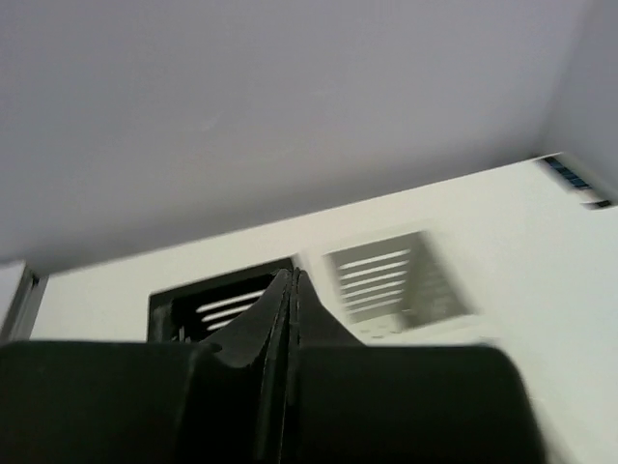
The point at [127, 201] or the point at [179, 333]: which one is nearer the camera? point at [179, 333]
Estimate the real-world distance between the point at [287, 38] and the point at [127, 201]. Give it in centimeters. 26.6
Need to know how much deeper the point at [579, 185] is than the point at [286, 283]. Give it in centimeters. 34.5
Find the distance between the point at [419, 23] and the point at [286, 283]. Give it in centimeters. 37.7
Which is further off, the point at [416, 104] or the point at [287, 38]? point at [416, 104]
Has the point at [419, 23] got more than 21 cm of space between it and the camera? yes
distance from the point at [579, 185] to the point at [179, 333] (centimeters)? 50.1
